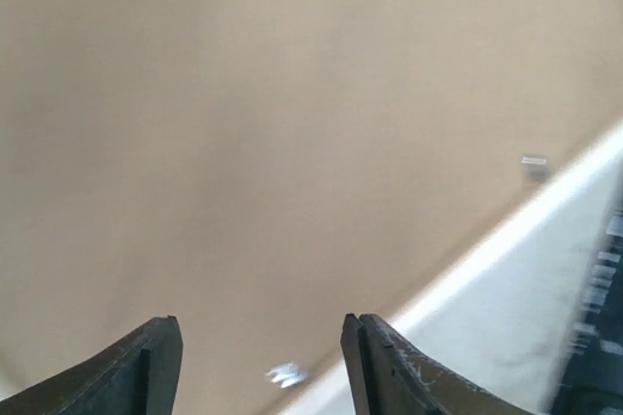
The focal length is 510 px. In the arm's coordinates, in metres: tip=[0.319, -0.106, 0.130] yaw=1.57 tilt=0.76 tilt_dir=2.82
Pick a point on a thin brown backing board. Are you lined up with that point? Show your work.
Thin brown backing board: pixel (220, 131)
Going straight down, the gripper lands at: (209, 263)
Error right in the picture ≈ 0.006 m
Error up in the picture ≈ 0.066 m
Picture right, in the arm's axes = (cos(yaw), sin(yaw)) = (cos(1.57), sin(1.57)) = (0.001, 1.000)
Picture up, in the arm's axes = (-sin(yaw), cos(yaw)) = (-1.000, 0.001)
Move = error right * picture right + error up * picture up = 0.006 * (0.001, 1.000) + 0.066 * (-1.000, 0.001) = (-0.066, 0.006) m
Target = tip + move = (0.319, -0.106) + (-0.066, 0.006) = (0.253, -0.100) m
Length of the move = sqrt((-0.066)^2 + 0.006^2) = 0.066 m
Lined up (within 0.02 m)? 0.066 >= 0.02, so no
